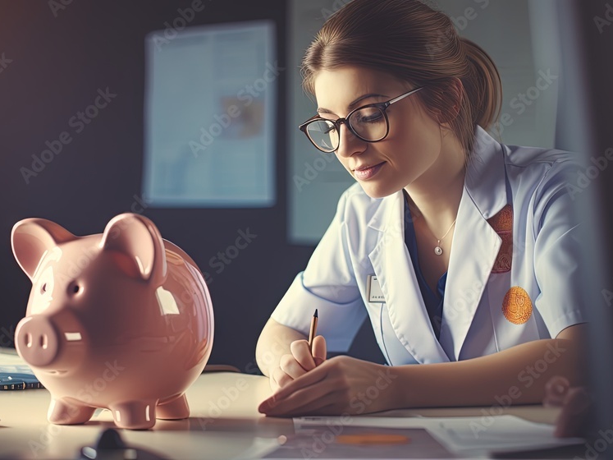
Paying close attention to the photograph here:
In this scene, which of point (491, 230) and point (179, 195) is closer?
point (491, 230)

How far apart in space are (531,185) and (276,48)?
54 cm

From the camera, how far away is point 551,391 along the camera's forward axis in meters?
0.72

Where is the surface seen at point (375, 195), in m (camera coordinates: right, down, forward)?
(0.10, -0.05, 1.00)

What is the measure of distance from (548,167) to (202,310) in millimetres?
607

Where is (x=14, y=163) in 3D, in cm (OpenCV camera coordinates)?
(-71, -16, 164)

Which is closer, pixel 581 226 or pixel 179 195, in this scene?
pixel 581 226

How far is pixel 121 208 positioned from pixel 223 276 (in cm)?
27

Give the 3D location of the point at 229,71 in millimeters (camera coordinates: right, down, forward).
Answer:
(-145, -299, 1287)

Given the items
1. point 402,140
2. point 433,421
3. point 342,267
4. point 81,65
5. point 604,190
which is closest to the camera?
point 604,190

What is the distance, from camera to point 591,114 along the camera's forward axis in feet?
2.07

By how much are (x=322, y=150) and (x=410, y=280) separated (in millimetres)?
262

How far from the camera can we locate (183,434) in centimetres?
69

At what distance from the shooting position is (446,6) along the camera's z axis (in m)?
1.07

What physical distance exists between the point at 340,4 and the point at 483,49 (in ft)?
0.80

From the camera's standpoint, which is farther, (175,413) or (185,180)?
(185,180)

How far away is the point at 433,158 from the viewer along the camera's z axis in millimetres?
1063

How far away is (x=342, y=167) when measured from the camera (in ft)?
4.21

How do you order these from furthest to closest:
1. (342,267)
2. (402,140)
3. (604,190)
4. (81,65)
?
(81,65)
(342,267)
(402,140)
(604,190)

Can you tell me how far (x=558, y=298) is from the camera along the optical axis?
0.90 meters

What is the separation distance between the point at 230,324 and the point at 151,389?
69 cm

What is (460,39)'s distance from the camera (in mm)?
1075

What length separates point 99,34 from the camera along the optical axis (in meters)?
1.36
